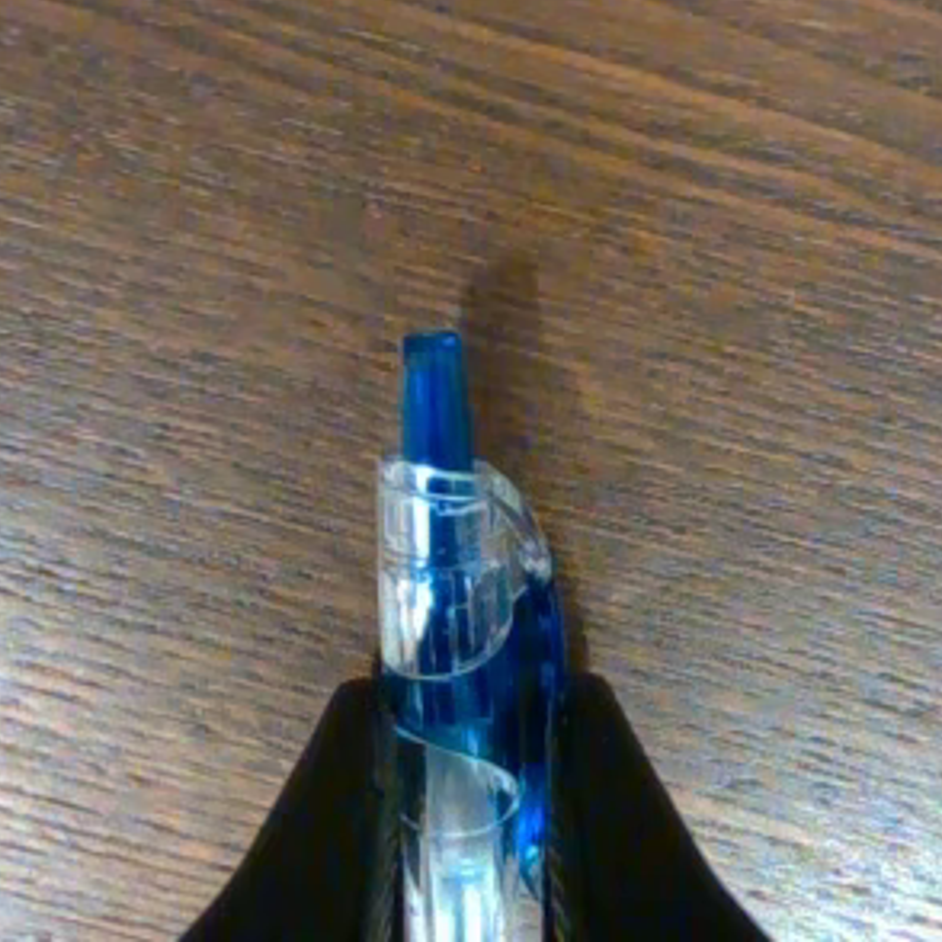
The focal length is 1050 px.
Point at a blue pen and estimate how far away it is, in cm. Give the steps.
Position in the image: (469, 600)
Endpoints: (384, 638), (563, 633)
Span in pixels = √((563 - 384)² + (638 - 633)²) = 179 px
Actual span ≈ 1.6 cm
Distance from the camera = focal length · actual span / span in pixels = 1050 · 1.6 / 179 = 9.4 cm
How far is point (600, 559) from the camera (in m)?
0.10
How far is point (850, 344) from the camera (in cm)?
9.1
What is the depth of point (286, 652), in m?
0.10
